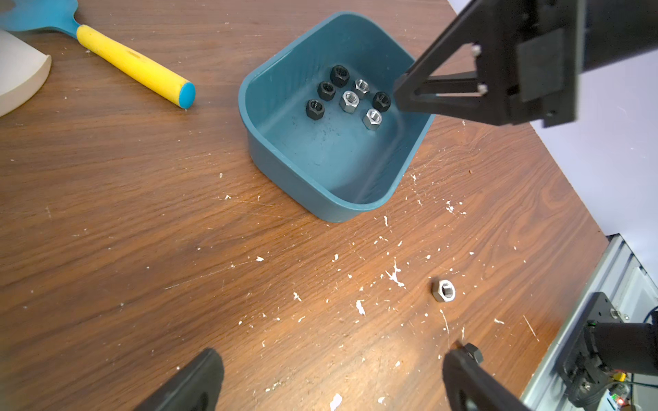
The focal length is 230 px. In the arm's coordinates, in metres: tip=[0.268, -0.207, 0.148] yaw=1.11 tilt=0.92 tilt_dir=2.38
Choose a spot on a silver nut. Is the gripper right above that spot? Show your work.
Silver nut: pixel (443, 291)
Where the gripper would land: (277, 340)
Error right in the image: about 0.198 m
Error up in the image: about 0.048 m
Image right, in the arm's axes = (cos(yaw), sin(yaw)) = (cos(1.11), sin(1.11)) = (0.445, 0.896)
Image up, in the arm's axes = (-sin(yaw), cos(yaw)) = (-0.896, 0.445)
Move = error right * image right + error up * image up = 0.198 * (0.445, 0.896) + 0.048 * (-0.896, 0.445) = (0.045, 0.199) m
Goal = tip + move = (0.268, -0.207) + (0.045, 0.199) = (0.313, -0.008) m
Length of the move = sqrt(0.045^2 + 0.199^2) = 0.204 m
Lined up (within 0.02 m)? 0.204 >= 0.02, so no
